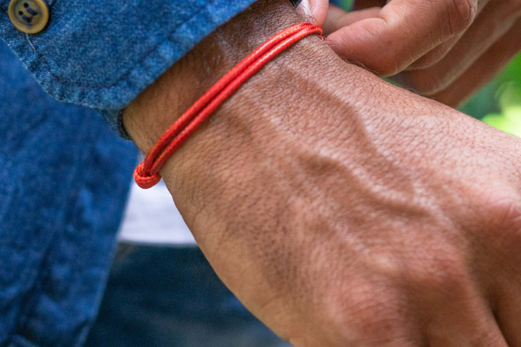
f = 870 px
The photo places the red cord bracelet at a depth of 24.5 cm.
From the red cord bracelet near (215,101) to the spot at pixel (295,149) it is 2.6 cm.
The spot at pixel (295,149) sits 24.2 cm from the camera.
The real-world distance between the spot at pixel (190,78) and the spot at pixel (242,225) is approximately 4.4 cm.
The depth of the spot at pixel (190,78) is 24.7 cm.
